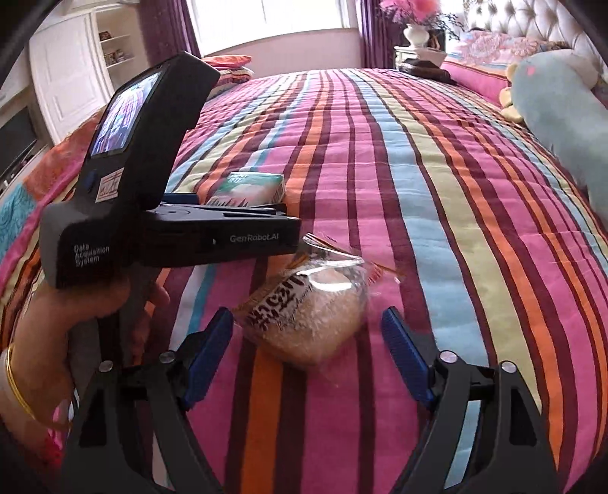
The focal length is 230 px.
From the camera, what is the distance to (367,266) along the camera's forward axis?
14.4 cm

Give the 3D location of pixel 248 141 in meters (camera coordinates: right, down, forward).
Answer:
(-0.085, -0.152, 0.299)

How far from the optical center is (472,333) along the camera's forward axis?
0.103 meters

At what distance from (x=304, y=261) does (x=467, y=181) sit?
0.192 meters

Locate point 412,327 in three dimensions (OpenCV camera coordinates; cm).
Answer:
(5.7, 4.3, 11.4)

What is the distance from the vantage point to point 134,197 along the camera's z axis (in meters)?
0.068

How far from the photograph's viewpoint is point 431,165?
213mm

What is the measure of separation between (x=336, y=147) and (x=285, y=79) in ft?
2.466

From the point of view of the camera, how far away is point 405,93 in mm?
453

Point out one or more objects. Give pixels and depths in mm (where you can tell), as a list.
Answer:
- tissue pack (249, 188): 183 mm
- brown bun (307, 315): 105 mm
- vase (418, 41)

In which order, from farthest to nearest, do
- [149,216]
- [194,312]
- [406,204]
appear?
[406,204], [194,312], [149,216]

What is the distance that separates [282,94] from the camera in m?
0.518

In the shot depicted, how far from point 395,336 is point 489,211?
0.161 m

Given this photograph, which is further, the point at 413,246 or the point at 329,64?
the point at 329,64

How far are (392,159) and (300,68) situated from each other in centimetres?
246.3

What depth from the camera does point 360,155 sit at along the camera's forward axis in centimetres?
23.7

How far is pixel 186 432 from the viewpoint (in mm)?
39

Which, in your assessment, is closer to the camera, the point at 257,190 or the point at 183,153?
the point at 257,190
